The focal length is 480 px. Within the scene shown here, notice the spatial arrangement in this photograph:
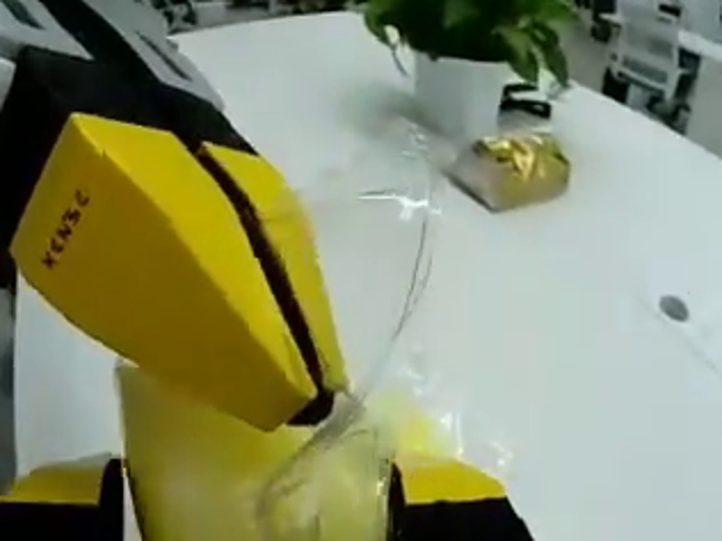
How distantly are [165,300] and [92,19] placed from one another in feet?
0.262

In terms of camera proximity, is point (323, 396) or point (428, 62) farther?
point (428, 62)

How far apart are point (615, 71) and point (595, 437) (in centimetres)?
339.0

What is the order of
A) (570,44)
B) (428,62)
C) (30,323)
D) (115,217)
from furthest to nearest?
1. (570,44)
2. (428,62)
3. (30,323)
4. (115,217)

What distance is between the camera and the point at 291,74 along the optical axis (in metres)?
1.011

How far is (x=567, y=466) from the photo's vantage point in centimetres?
30.5

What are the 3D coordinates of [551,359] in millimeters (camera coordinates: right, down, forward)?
(165, 75, 386)

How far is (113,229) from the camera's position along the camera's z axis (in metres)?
0.054

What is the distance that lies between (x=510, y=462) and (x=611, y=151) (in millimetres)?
637

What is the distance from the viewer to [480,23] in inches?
23.24

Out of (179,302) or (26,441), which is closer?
(179,302)

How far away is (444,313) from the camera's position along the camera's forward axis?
42.5 cm

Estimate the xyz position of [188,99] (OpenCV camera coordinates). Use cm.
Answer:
(-3.4, -3.5, 9.0)

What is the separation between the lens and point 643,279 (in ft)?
1.556

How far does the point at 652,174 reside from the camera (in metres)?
0.688

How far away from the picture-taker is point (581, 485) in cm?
29.3

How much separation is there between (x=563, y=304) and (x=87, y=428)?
16.73 inches
